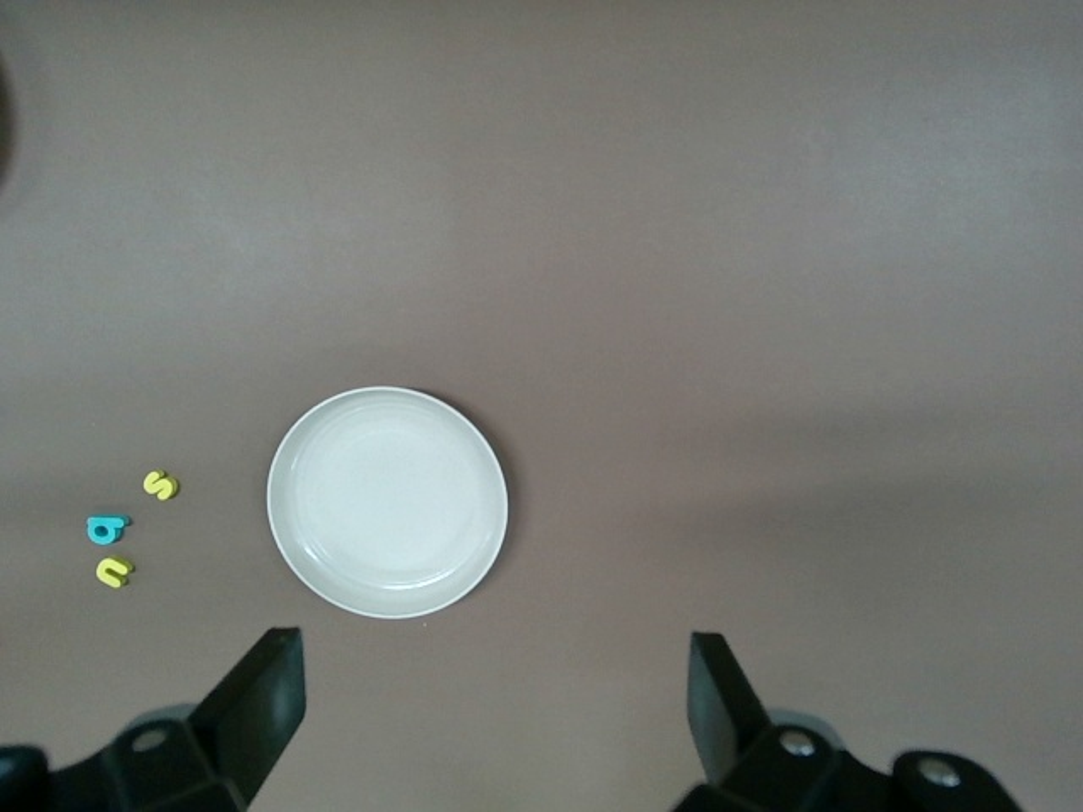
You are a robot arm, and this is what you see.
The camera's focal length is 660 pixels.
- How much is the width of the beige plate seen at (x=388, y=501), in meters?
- It measures about 0.200 m.
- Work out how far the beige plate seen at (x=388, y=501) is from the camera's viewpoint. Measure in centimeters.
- Looks like 55.7 cm.
